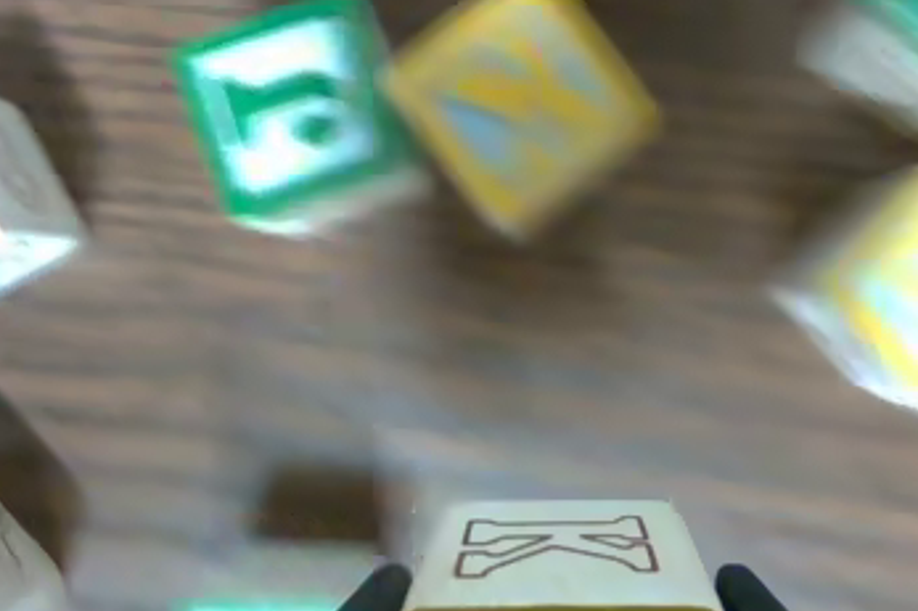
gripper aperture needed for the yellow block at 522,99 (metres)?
0.032 metres, roughly.

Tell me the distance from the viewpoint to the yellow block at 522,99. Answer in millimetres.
It's 135 millimetres away.

